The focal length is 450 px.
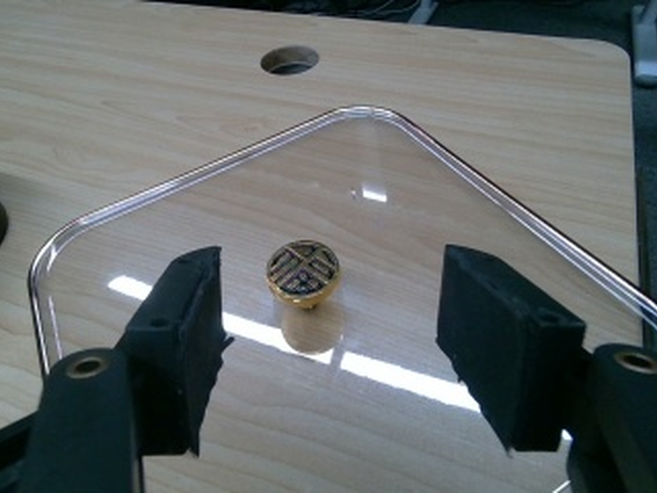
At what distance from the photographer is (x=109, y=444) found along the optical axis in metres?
0.050

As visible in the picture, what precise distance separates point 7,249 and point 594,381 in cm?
29.3

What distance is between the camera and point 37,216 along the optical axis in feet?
0.872

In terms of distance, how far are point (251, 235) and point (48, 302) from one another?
114 mm

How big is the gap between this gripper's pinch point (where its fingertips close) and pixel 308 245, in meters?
0.093

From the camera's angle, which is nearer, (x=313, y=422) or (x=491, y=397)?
(x=491, y=397)

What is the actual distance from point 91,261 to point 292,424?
147mm

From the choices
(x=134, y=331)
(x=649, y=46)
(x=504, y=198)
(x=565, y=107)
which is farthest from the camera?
(x=649, y=46)

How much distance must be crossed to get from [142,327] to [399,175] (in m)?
0.227

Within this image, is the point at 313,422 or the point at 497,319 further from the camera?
the point at 313,422

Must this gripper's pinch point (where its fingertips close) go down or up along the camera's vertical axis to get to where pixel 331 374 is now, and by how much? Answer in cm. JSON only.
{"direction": "down", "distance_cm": 4.9}

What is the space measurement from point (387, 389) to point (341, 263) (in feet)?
0.228

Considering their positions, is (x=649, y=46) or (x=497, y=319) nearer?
(x=497, y=319)

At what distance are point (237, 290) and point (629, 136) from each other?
258 mm

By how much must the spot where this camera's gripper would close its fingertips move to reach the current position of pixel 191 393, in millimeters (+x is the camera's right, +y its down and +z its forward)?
(-23, 18, -39)

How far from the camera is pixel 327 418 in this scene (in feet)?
0.600

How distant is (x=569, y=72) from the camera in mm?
341

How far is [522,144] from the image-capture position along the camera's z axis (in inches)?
11.44

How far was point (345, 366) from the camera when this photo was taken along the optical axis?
0.647 ft

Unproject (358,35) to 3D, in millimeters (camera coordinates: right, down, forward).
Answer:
(26, -187, 398)

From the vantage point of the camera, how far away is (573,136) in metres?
0.293

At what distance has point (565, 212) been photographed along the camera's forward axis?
25.2cm

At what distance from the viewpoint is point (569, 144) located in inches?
11.36

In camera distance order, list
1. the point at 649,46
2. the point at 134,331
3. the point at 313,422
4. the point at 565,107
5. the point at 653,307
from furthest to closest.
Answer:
1. the point at 649,46
2. the point at 565,107
3. the point at 653,307
4. the point at 313,422
5. the point at 134,331

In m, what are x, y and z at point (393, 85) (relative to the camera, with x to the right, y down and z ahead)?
(0.048, -0.122, 0.342)

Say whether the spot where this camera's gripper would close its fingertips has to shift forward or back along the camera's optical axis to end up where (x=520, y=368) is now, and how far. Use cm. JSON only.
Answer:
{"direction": "back", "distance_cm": 3.8}

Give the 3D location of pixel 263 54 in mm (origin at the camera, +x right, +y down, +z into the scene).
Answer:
(-57, -167, 385)
